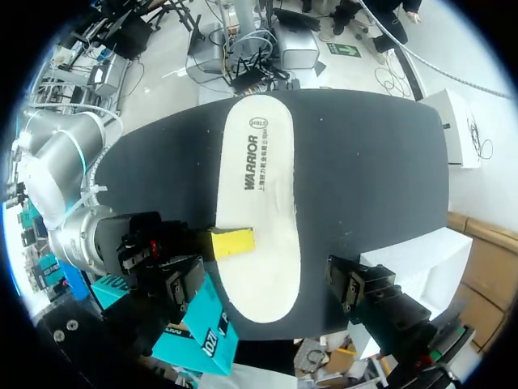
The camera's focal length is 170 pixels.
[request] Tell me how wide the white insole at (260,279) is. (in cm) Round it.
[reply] roughly 7 centimetres
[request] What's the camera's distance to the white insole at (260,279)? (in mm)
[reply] roughly 159 millimetres
